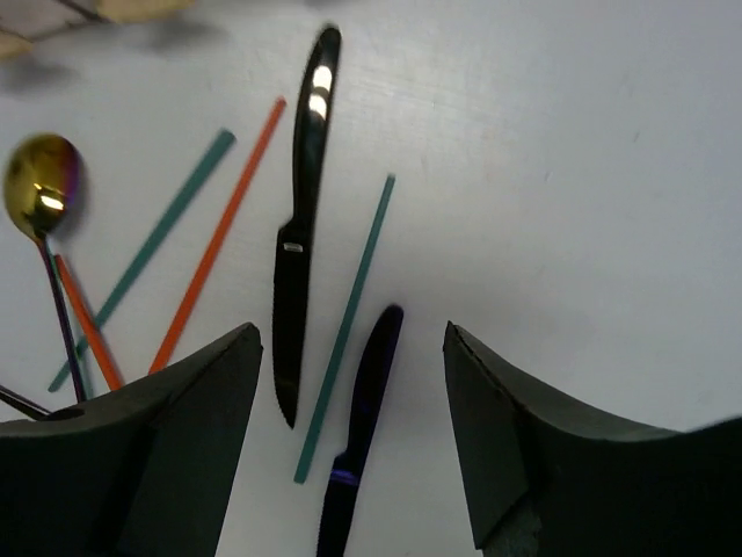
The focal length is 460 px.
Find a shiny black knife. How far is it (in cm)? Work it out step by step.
Location: (304, 221)
Edge pixels: (277, 400), (322, 30)
Size in the image = √((322 − 277)² + (400 − 30)²) = 373 px
Actual size ≈ 20.0 cm
Depth = focal length × actual size / size in the image = 460 × 20.0 / 373 = 24.7 cm
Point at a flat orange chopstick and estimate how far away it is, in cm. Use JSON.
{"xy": [220, 232], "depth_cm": 24.7}
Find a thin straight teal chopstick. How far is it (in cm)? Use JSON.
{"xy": [348, 325], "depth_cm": 25.6}
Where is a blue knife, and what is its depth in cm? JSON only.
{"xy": [365, 406], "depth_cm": 26.4}
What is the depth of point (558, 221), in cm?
24.1
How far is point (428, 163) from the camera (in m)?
0.236
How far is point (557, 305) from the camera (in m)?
0.251
